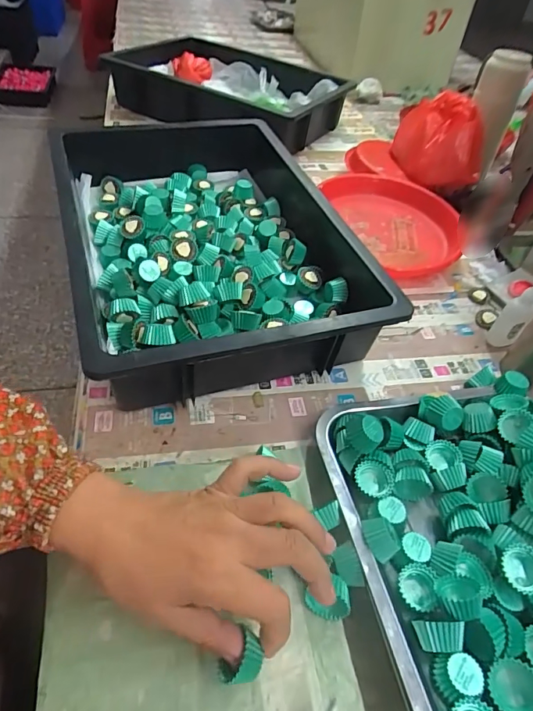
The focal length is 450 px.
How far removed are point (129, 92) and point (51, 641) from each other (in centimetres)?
102.5

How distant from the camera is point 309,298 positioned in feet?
1.786

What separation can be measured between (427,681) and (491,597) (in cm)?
7.5

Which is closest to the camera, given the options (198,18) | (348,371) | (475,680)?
(475,680)

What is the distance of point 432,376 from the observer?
1.685 feet

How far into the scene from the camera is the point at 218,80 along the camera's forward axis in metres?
1.133

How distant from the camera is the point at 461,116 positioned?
2.234 ft

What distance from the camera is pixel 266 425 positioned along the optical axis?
1.451ft

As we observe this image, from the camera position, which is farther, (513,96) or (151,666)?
(513,96)

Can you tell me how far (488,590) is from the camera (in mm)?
331

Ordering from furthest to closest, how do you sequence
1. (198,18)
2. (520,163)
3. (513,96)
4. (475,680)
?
(198,18), (513,96), (520,163), (475,680)

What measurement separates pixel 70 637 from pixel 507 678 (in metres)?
0.295

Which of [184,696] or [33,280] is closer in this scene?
[184,696]

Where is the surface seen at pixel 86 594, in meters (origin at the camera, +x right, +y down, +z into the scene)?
(-0.131, 0.173, 0.323)

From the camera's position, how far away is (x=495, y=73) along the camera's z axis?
679mm

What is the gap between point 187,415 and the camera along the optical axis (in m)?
0.437

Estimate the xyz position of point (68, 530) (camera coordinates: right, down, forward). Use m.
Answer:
(-0.123, 0.109, 0.276)

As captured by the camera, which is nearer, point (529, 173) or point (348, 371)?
point (348, 371)

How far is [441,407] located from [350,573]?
0.564 ft

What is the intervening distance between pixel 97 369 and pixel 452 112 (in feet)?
2.227

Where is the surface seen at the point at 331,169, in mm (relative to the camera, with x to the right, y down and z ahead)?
(126, -361, 862)

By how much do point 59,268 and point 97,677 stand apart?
69.61 inches

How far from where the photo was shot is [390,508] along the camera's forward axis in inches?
14.37
